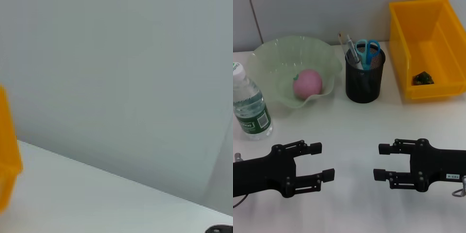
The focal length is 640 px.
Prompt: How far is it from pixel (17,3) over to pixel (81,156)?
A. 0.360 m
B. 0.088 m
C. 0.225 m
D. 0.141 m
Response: C.

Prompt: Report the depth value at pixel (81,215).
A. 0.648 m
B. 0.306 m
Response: A.

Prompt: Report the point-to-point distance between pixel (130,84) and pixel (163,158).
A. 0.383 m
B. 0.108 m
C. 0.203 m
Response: B.

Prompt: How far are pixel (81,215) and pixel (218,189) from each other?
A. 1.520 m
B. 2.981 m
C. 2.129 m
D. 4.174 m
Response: C.

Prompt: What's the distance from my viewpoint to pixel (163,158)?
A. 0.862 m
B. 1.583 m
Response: A.

